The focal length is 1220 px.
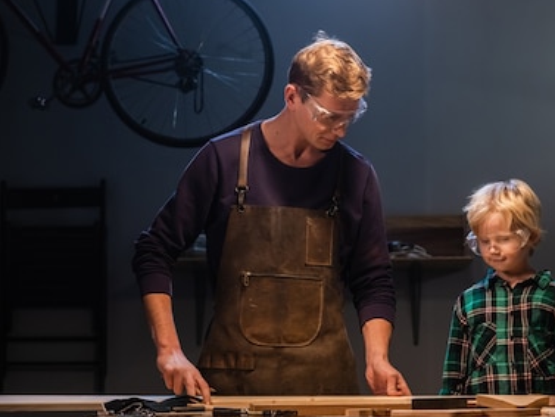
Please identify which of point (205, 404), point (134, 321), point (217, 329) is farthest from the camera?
point (134, 321)

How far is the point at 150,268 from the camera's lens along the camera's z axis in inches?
125

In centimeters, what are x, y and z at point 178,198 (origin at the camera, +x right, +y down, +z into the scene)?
(-26, -3, 324)

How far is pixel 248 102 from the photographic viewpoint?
5692mm

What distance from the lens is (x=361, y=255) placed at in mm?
3362

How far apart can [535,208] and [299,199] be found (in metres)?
0.79

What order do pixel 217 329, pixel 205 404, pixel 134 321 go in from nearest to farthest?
pixel 205 404 < pixel 217 329 < pixel 134 321

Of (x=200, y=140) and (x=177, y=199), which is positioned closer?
(x=177, y=199)

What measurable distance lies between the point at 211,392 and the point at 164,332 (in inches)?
7.6

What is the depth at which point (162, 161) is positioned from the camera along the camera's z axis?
5.69 meters

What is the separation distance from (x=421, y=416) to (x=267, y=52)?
3446 mm

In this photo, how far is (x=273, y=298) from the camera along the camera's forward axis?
126 inches

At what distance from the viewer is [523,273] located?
359 centimetres

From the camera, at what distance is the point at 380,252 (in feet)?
11.1

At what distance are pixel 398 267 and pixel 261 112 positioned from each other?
3.20 ft

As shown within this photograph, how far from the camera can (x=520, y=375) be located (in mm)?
3415

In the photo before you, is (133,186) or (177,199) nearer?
(177,199)

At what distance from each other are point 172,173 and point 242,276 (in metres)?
2.52

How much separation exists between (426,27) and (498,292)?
93.5 inches

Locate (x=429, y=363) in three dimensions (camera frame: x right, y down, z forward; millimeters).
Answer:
(683, 697, 5467)

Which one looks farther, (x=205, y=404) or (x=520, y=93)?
(x=520, y=93)

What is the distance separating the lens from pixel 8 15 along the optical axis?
5831mm

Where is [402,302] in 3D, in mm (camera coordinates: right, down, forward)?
(568, 428, 5512)
